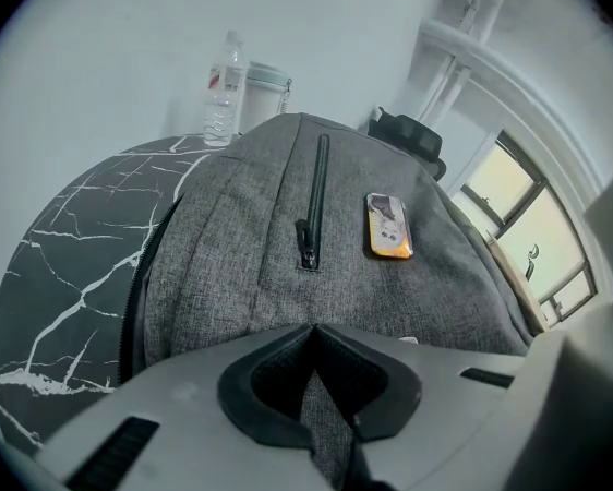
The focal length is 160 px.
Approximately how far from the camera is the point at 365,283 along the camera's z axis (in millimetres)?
117

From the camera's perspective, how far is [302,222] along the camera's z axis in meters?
0.130

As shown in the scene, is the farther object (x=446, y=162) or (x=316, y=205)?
(x=446, y=162)

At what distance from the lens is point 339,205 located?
146 mm

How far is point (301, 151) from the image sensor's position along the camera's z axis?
6.41 inches

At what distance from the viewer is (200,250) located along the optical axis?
89 millimetres

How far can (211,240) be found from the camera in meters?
0.094

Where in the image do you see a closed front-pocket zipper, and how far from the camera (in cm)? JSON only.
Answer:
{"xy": [313, 210], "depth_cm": 13.7}

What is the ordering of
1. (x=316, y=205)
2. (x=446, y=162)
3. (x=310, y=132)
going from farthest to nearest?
(x=446, y=162)
(x=310, y=132)
(x=316, y=205)

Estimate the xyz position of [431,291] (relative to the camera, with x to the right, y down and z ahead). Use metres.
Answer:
(0.093, 0.035, 0.103)

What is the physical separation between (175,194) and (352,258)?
21.8 cm

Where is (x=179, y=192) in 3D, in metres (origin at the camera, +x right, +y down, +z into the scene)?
(-0.162, -0.067, 0.174)

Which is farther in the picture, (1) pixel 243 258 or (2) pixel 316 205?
(2) pixel 316 205

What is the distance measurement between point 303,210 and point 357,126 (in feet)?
4.695

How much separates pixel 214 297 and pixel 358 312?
3.56 inches

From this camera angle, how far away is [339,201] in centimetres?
14.8

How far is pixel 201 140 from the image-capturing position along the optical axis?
0.290 meters

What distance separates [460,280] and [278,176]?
0.579 ft
